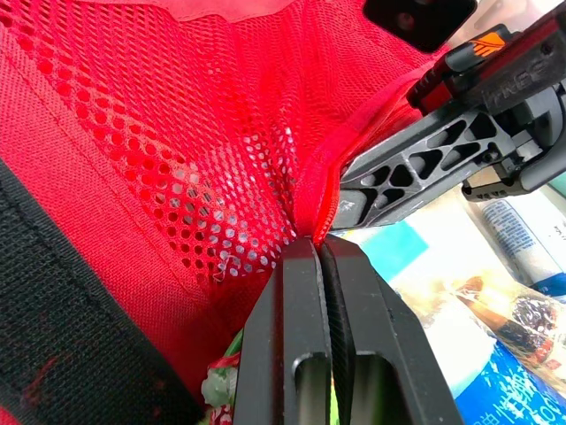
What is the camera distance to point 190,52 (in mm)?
152

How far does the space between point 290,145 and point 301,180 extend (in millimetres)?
31

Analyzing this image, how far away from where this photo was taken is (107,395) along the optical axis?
0.288 ft

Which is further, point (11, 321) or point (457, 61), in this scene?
point (457, 61)

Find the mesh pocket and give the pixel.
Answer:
[177, 177]

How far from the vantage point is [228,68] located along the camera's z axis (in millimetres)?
158

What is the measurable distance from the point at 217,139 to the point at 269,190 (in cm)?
2.9

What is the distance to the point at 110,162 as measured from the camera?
9.9 centimetres

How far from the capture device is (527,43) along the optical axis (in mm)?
101

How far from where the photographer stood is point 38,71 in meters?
0.102

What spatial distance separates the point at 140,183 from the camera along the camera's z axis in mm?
102

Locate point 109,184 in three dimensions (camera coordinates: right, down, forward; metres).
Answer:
(-0.049, -0.008, 0.097)

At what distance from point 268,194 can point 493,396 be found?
10.6 centimetres

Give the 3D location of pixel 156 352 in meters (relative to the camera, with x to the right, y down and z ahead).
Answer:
(-0.035, 0.038, 0.095)

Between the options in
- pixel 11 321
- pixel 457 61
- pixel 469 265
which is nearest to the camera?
pixel 11 321

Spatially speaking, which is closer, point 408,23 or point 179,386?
point 179,386

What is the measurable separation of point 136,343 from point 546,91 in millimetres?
150

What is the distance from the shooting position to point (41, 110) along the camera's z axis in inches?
3.82
